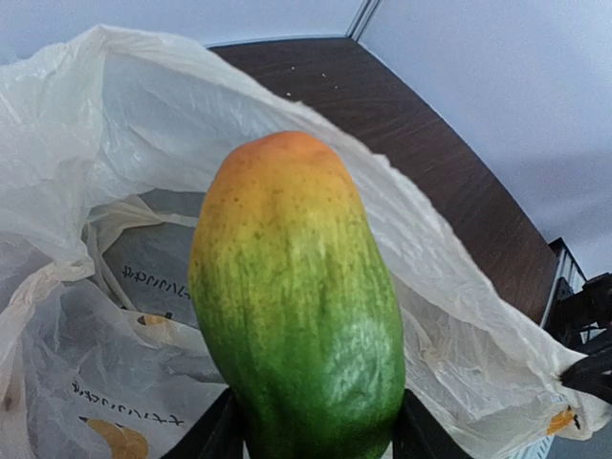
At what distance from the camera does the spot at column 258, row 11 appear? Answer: 49.0 cm.
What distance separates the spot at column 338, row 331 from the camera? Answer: 7.0 cm.
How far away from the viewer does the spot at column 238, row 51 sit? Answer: 47.9 cm.
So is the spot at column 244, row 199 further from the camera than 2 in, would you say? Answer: Yes.
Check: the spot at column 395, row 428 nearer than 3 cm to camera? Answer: No.
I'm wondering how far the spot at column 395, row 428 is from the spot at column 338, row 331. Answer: 4.0 cm.
